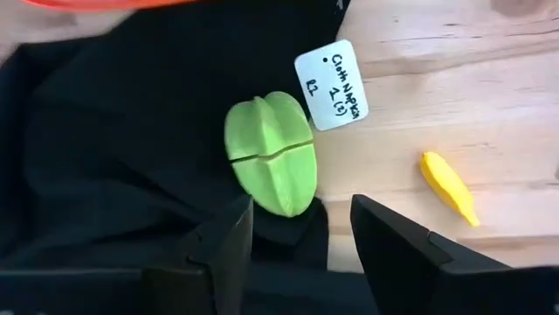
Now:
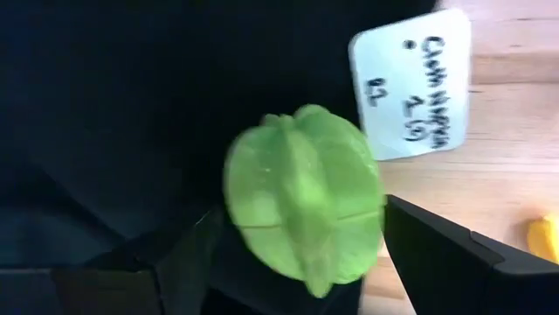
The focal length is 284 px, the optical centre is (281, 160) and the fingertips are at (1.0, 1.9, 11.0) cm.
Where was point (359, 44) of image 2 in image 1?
[299, 61]
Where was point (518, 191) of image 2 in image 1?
[408, 141]
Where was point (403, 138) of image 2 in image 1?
[334, 114]
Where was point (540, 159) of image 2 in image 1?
[414, 119]
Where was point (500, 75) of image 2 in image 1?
[379, 72]
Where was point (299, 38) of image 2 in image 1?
[266, 60]
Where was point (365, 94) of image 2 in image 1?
[307, 89]
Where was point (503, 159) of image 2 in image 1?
[394, 121]
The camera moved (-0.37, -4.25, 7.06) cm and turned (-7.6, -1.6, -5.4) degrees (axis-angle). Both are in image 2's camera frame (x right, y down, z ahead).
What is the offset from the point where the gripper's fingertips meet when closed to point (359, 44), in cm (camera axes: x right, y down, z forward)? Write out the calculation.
Same point in image 1: (299, 61)
Lens distortion: small
Corrected for the turn = (299, 61) rotated by (7.6, 1.6, 5.4) degrees = (320, 19)
Disparity in x = 320 - 359 = -39 px
Pixels from centre = 320 - 281 = 39 px
Depth = (focal length * move right - pixels from centre * move ahead) / disparity = (284 * (-0.37) - 39 * 7.06) / (-39) = (-105.08 - 275.34) / (-39) = -380.42 / (-39) = 9.8 cm
Right of the camera = (x - centre x) * depth / focal length = (359 - 281) * 9.8 / 284 = 2.7 cm
Down from the camera = (y - centre y) * depth / focal length = (44 - 160) * 9.8 / 284 = -4.0 cm
From the fingertips = (right, down, depth) - fingertips = (2.7, -4.0, 9.8) - (1.0, 1.9, 11.0) = (1.7, -5.9, -1.2) cm
Is that point where the fingertips would close? no
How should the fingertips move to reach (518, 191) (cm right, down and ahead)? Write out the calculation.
Same point in image 1: (408, 141)
Lens distortion: small
Corrected for the turn = (408, 141) rotated by (7.6, 1.6, 5.4) degrees = (423, 115)
Disparity in x = 423 - 518 = -95 px
Pixels from centre = 423 - 281 = 142 px
Depth = (focal length * move right - pixels from centre * move ahead) / disparity = (284 * (-0.37) - 142 * 7.06) / (-95) = (-105.08 - 1002.52) / (-95) = -1107.6 / (-95) = 11.7 cm
Right of the camera = (x - centre x) * depth / focal length = (518 - 281) * 11.7 / 284 = 9.8 cm
Down from the camera = (y - centre y) * depth / focal length = (191 - 160) * 11.7 / 284 = 1.3 cm
From the fingertips = (right, down, depth) - fingertips = (9.8, 1.3, 11.7) - (1.0, 1.9, 11.0) = (8.8, -0.6, 0.7) cm
Is that point where the fingertips would close? no
